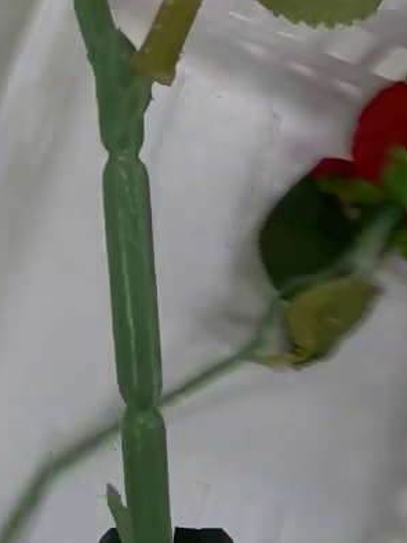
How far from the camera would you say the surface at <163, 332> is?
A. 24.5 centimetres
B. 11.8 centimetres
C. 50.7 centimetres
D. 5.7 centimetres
A
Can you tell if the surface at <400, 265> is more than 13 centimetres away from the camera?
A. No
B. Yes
B
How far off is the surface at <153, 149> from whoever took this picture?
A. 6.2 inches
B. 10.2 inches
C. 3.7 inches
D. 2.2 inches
B
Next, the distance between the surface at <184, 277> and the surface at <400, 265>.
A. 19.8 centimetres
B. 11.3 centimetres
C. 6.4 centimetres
B
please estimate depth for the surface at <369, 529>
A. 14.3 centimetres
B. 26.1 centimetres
B
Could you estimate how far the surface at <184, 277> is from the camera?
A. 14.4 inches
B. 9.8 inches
B
